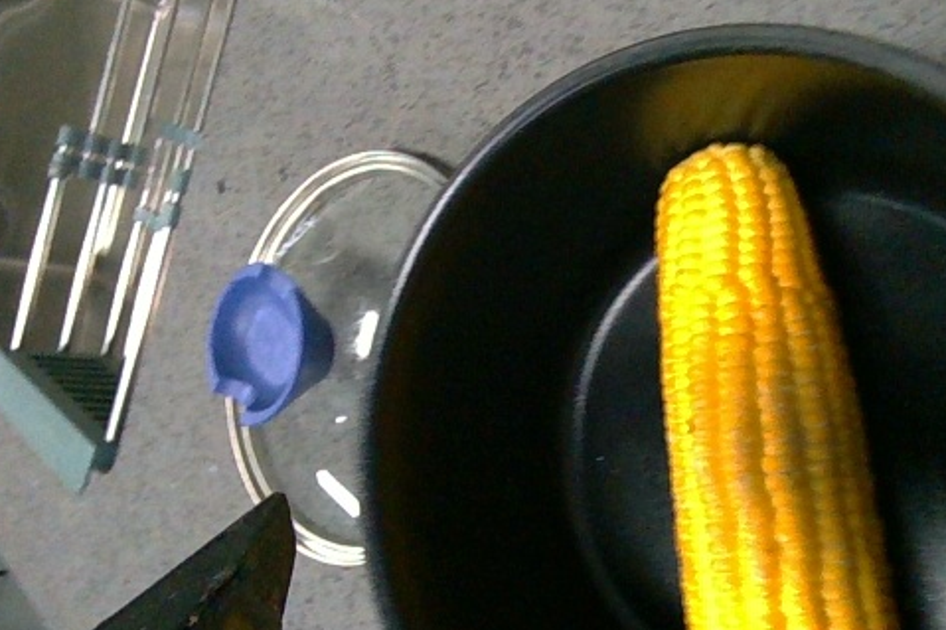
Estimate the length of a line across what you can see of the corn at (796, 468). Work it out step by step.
True size ≈ 4.8 cm
Opposite edges: (670, 489), (867, 457)
Apparent size = √((867 - 670)² + (489 - 457)²) = 200 px
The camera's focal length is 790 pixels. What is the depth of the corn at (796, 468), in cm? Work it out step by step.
Depth = focal length × true size / apparent size = 790 × 4.8 / 200 = 19.0 cm
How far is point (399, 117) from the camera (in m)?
0.33
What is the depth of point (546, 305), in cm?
24.1
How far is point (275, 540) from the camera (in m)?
0.09
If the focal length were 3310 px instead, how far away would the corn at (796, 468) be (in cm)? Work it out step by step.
Depth = focal length × true size / apparent size = 3310 × 4.8 / 200 = 79.4 cm
